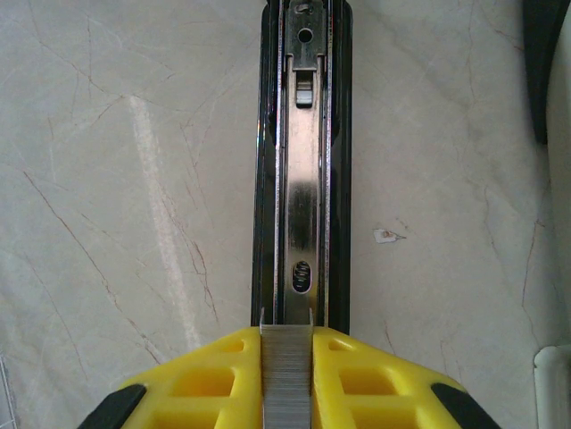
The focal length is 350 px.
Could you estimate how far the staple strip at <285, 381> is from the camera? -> 87 millimetres, roughly.
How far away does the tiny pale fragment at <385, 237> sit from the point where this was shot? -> About 129 millimetres.
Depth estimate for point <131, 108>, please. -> 135 millimetres.
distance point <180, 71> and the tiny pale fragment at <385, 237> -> The distance is about 99 millimetres.
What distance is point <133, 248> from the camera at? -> It's 138 millimetres away.
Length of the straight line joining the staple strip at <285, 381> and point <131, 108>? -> Around 113 millimetres, point to point.
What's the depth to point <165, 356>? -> 138 millimetres or so.
